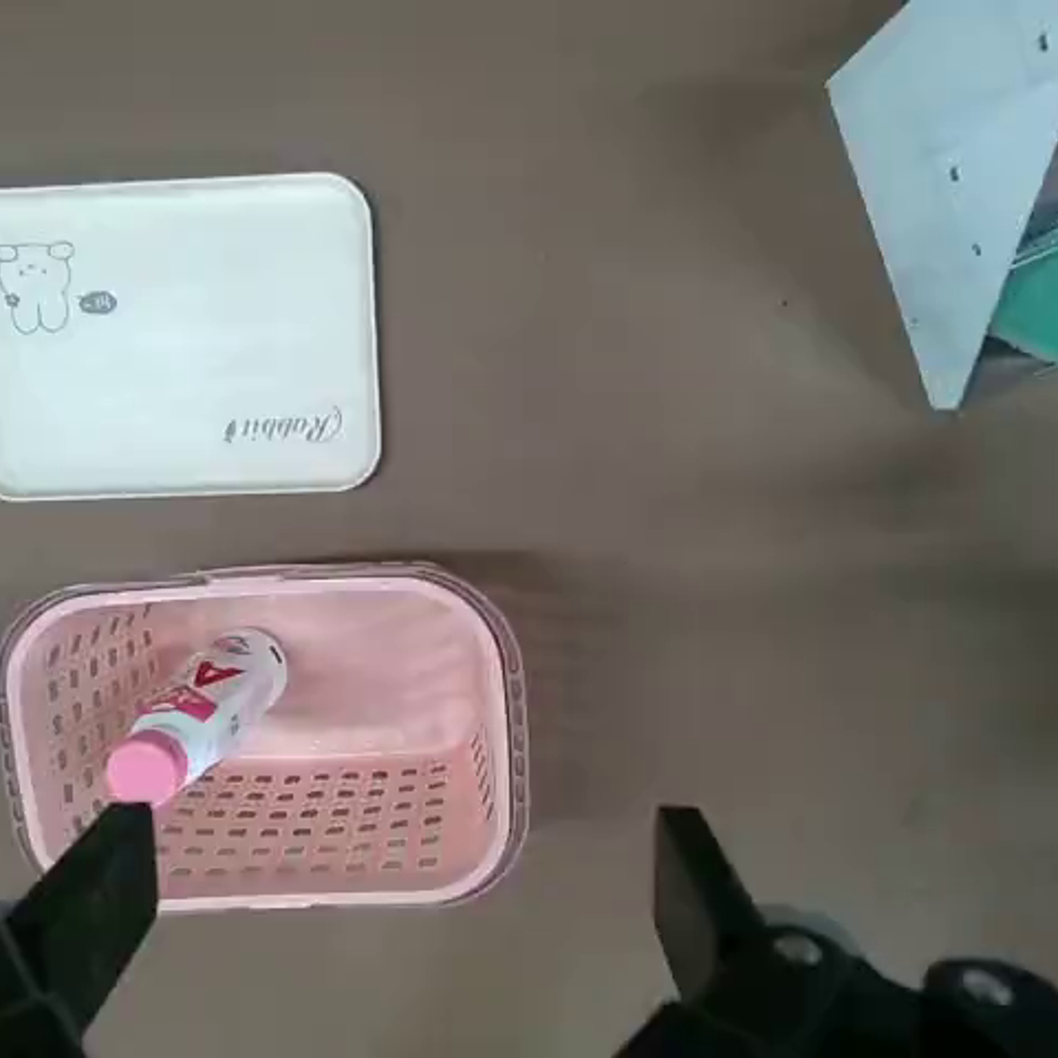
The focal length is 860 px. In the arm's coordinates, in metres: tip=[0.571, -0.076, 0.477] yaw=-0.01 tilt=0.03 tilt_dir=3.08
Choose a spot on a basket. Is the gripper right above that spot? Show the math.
Basket: pixel (492, 660)
Where the gripper would land: (473, 528)
Error right in the picture ≈ 0.015 m
Error up in the picture ≈ -0.053 m
Picture right, in the arm's axes = (cos(yaw), sin(yaw)) = (cos(-0.01), sin(-0.01)) = (1.000, -0.010)
Picture up, in the arm's axes = (-sin(yaw), cos(yaw)) = (0.010, 1.000)
Move = error right × picture right + error up × picture up = 0.015 × (1.000, -0.010) + (-0.053) × (0.010, 1.000) = (0.014, -0.053) m
Target = tip + move = (0.571, -0.076) + (0.014, -0.053) = (0.585, -0.129) m
Length of the move = √(0.014² + (-0.053)²) = 0.055 m
Lined up (within 0.02 m)? 0.055 ≥ 0.02, so no
